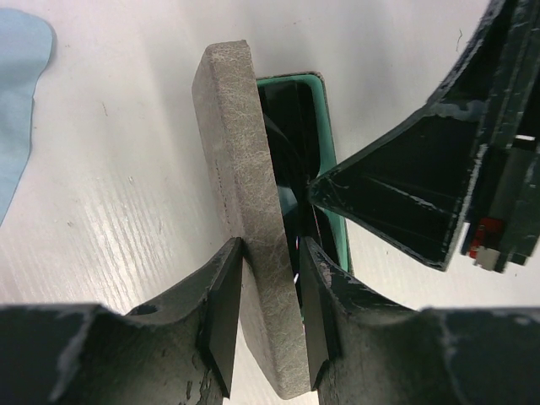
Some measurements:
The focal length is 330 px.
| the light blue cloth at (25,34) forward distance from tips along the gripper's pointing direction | 0.102 m |
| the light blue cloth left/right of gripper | left |
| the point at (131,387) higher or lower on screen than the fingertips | lower |
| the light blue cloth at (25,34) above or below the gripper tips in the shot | above |
